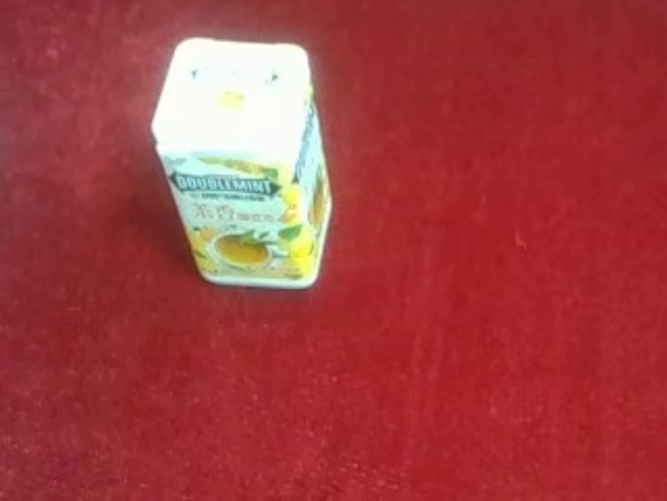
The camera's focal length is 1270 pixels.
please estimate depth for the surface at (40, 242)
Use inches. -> 17.8
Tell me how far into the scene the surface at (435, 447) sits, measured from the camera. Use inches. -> 15.5
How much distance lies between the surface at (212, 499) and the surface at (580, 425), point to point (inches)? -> 4.6
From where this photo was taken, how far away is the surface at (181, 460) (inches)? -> 15.7
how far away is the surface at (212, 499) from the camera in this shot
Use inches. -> 15.3
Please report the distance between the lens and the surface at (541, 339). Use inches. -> 16.2
